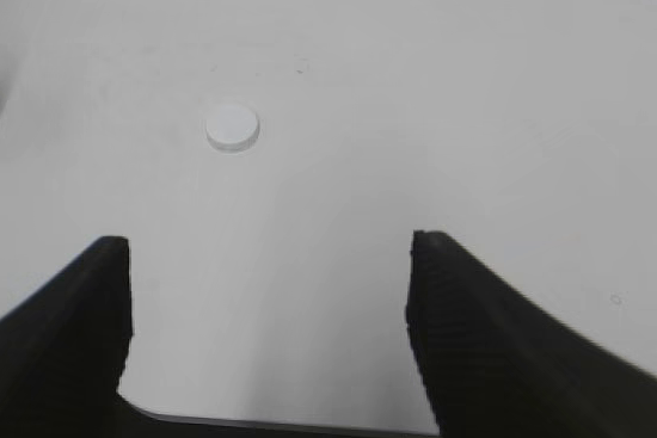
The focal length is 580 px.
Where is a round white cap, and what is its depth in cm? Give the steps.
Location: (231, 123)
Endpoints: (207, 128), (259, 128)
Size in pixels = 259 − 207 = 52 px
Physical size ≈ 3.9 cm
Depth = focal length × physical size / size in pixels = 580 × 3.9 / 52 = 43.5 cm
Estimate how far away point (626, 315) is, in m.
0.35
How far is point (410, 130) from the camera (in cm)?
43.6
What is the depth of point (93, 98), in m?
0.46
